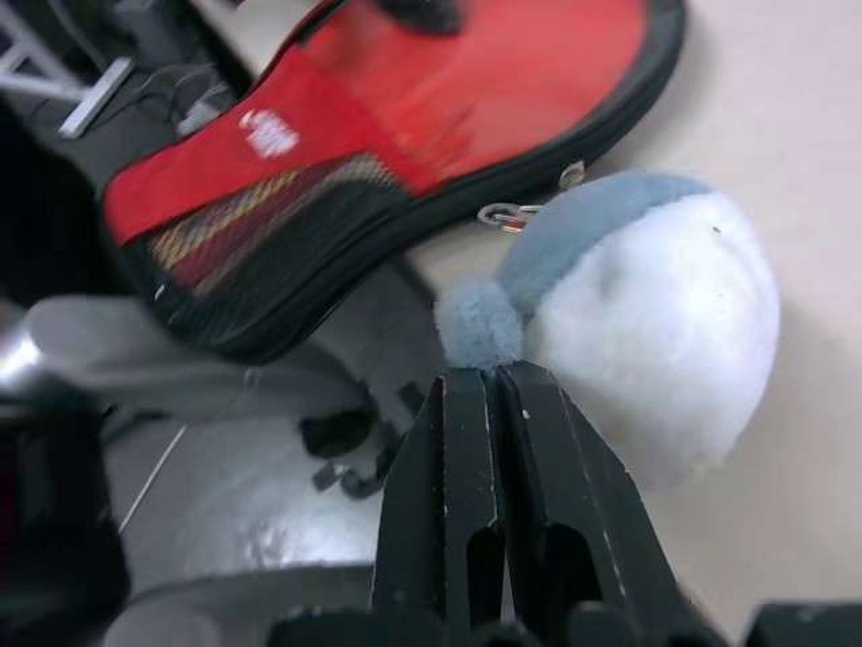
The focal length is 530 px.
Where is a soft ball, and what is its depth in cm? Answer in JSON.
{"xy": [645, 324], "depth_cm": 9.7}
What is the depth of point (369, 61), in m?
0.260
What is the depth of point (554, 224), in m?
0.116
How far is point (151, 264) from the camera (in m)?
0.226
